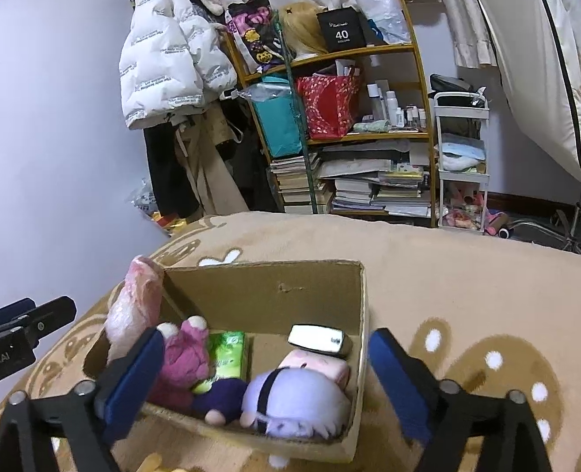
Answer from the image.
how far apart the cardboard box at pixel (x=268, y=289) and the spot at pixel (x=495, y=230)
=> 1.095 meters
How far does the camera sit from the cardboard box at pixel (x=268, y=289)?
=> 0.258 meters
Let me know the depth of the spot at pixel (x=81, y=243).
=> 0.981 meters
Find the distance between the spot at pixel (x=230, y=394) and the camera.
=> 0.154 meters
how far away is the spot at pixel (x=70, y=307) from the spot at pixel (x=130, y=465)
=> 0.211 meters
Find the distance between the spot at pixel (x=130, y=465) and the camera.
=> 0.180 meters
